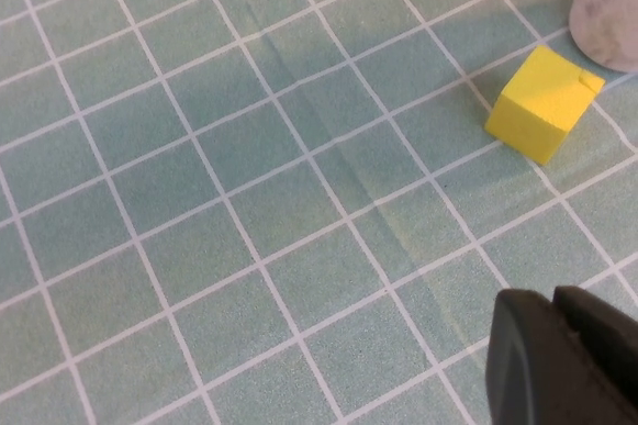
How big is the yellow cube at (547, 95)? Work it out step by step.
True size ≈ 4.8 cm
Edge pixels: (510, 146), (571, 63)
Apparent size = √((571 − 510)² + (146 − 63)²) = 103 px
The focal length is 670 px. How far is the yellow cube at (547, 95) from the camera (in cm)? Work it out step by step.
Depth = focal length × true size / apparent size = 670 × 4.8 / 103 = 31.2 cm
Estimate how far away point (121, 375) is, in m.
0.30
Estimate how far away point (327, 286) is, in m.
0.31
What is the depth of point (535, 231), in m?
0.32
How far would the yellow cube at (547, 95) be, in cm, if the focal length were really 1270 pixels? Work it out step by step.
Depth = focal length × true size / apparent size = 1270 × 4.8 / 103 = 59.2 cm
